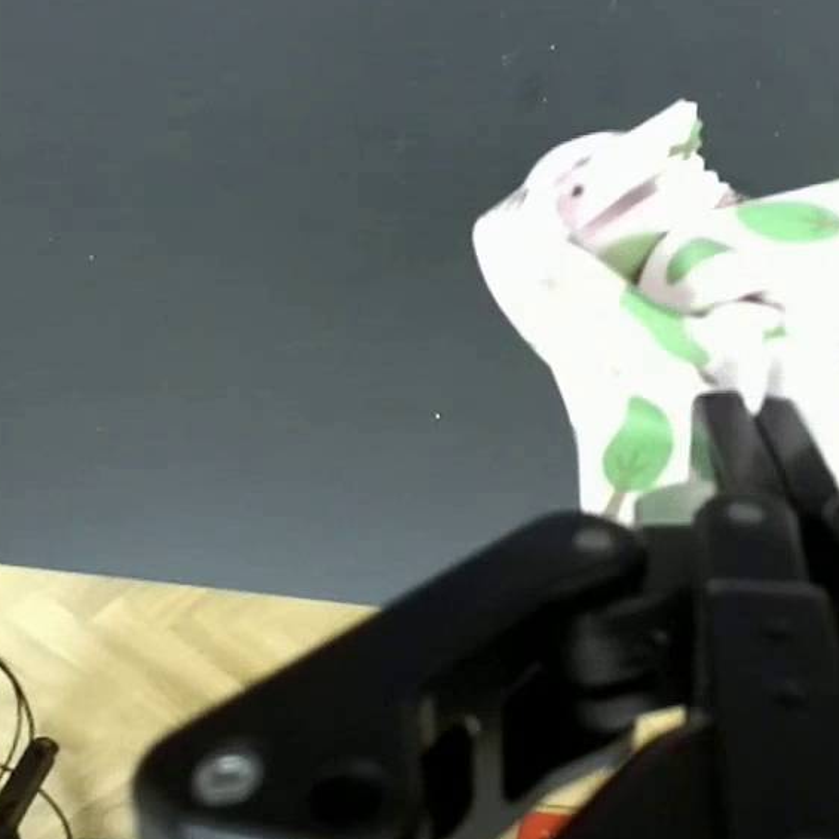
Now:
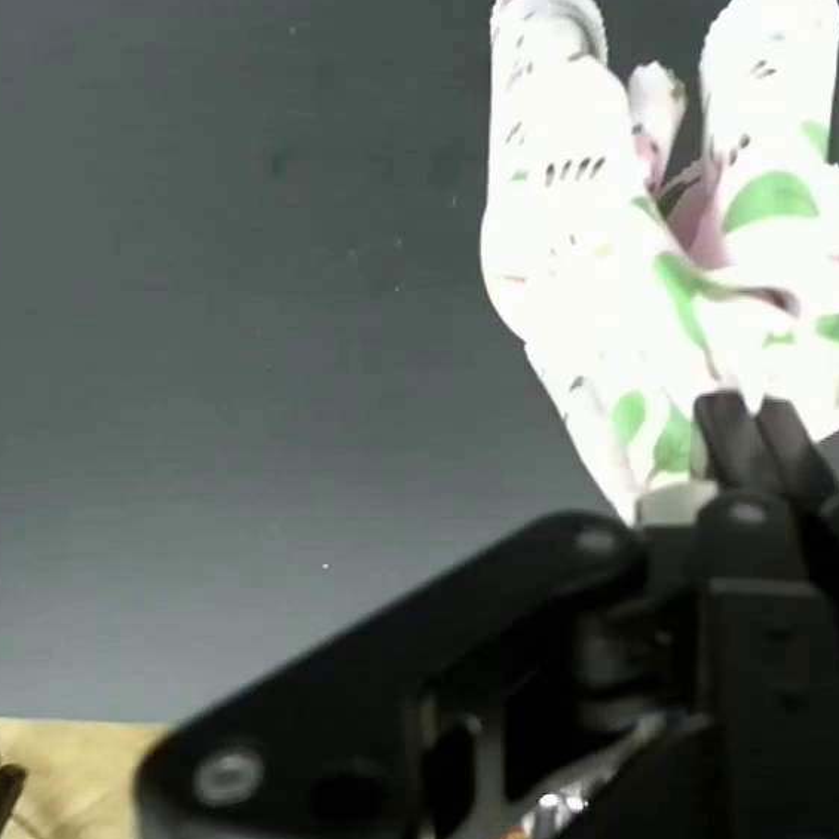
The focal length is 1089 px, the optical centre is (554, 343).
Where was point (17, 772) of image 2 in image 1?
[48, 746]
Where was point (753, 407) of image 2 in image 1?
on the gripper
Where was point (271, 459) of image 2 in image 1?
[396, 290]
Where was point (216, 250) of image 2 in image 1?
[368, 47]
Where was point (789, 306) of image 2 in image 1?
moved
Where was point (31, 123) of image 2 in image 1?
out of view
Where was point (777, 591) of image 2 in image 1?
on the gripper
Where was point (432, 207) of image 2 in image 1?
[592, 8]
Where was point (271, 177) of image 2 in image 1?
out of view
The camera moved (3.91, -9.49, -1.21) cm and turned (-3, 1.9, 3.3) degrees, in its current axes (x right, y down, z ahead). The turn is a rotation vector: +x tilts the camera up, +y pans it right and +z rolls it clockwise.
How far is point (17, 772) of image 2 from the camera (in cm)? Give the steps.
Match in image 1: (48, 746)
Lens distortion: small
With the camera's turn undone = (48, 746) rotated by (3, -1.9, -3.3) degrees = (36, 717)
Shift in y = 717 - 772 = -55 px
Pixels from centre = 717 - 343 = 374 px
Depth = (focal length * move down - pixels from centre * move ahead) / shift = (1089 * (-9.49) - 374 * (-1.21)) / (-55) = (-10334.61 - (-452.54)) / (-55) = -9882.07 / (-55) = 179.7 cm
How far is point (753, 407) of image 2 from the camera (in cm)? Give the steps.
Match in image 1: it moves with the camera, so can't triangulate
Depth by eye ≈ 16.4 cm
